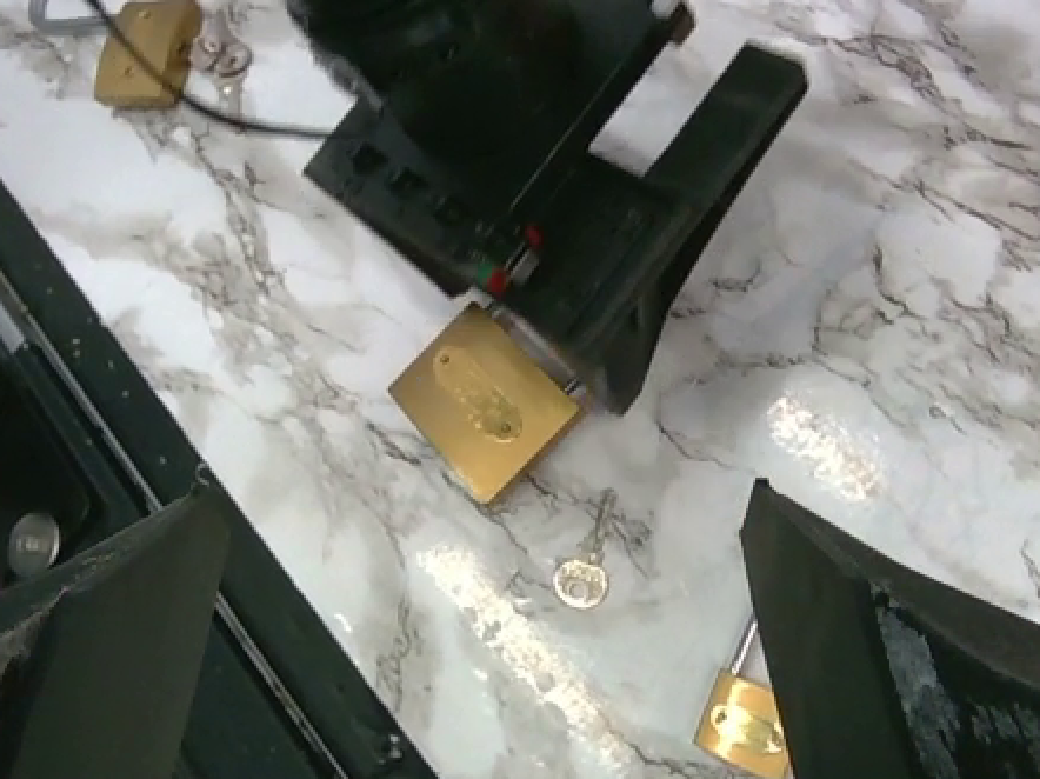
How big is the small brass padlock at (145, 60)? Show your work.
Real size ≈ 5.8 cm
Edge pixels: (132, 107), (162, 0)
Size in the image = √((162 - 132)² + (107 - 0)²) = 111 px
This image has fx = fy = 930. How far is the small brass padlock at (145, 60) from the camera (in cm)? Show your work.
Distance from the camera = focal length × real size / size in the image = 930 × 5.8 / 111 = 48.6 cm
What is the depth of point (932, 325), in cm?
31.2
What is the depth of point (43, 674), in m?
0.09
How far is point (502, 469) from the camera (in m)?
0.34
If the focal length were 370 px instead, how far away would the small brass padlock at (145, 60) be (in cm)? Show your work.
Distance from the camera = focal length × real size / size in the image = 370 × 5.8 / 111 = 19.3 cm
